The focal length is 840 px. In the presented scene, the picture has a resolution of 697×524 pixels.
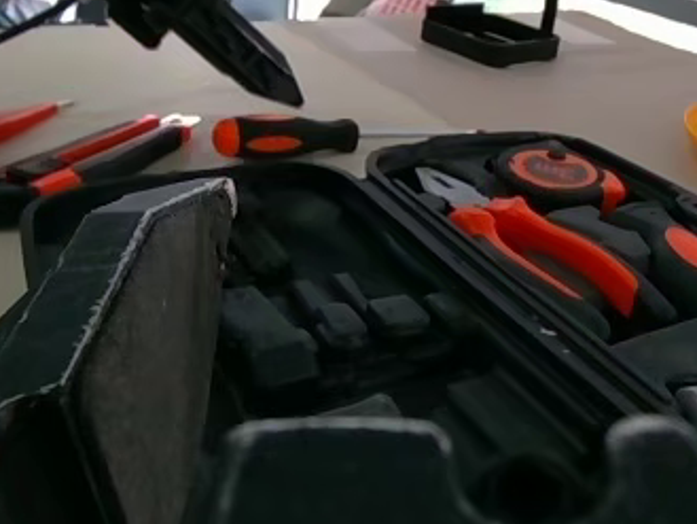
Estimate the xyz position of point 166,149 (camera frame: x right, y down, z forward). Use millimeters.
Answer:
(-96, -61, 459)

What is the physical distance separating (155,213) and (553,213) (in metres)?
0.323

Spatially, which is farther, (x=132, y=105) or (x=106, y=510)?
(x=132, y=105)

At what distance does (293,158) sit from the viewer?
0.476 meters

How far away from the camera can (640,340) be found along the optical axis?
0.959 ft

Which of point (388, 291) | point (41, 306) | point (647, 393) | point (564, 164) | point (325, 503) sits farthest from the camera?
point (564, 164)

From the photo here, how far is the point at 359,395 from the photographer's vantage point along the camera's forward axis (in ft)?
0.909

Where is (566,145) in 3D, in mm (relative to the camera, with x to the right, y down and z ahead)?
(124, -66, 460)

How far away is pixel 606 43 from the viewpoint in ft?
2.613

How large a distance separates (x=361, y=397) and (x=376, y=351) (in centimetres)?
2.0

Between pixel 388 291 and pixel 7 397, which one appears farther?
pixel 388 291

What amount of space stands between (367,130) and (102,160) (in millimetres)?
172

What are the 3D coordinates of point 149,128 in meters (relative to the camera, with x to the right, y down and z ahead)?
(-0.108, -0.075, 0.473)

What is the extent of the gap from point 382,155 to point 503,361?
16.0 centimetres

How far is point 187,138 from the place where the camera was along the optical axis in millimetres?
479

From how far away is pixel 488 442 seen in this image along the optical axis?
25.7 cm

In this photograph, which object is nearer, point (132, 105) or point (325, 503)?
point (325, 503)

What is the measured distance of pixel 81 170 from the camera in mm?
404

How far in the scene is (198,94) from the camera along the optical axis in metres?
0.560

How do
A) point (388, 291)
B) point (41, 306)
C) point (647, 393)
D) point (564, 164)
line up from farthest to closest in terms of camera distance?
1. point (564, 164)
2. point (388, 291)
3. point (647, 393)
4. point (41, 306)

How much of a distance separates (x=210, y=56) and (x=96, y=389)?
1.303ft

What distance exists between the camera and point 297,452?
0.050 metres

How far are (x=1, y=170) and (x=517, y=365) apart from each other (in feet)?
0.850
